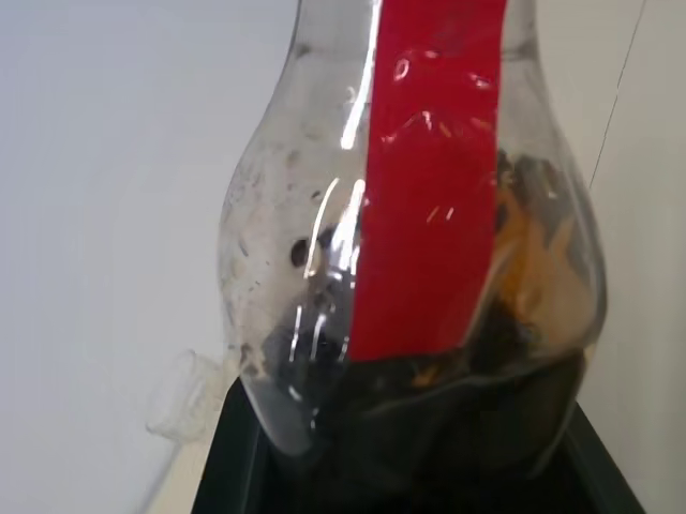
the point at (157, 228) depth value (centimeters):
51.2
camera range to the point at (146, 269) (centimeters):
50.5
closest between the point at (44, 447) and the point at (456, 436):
point at (456, 436)
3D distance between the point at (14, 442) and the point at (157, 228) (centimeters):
28.6
